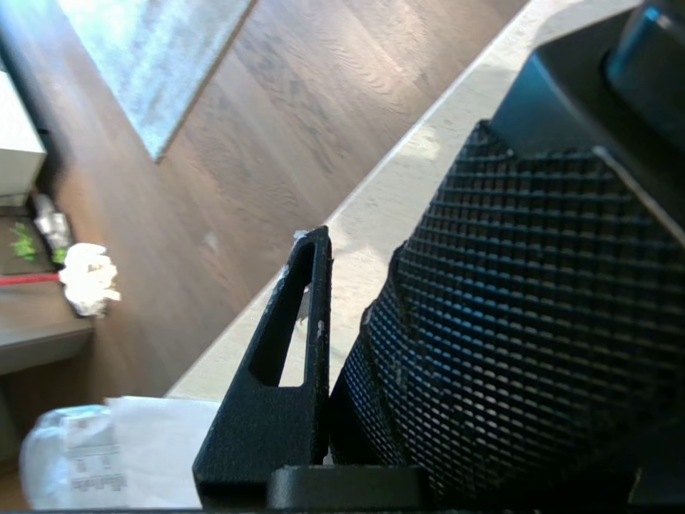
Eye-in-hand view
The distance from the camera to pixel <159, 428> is 0.58 m.
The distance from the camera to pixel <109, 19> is 2.07 m.
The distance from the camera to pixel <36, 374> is 2.72 m.
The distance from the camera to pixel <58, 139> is 2.42 m.
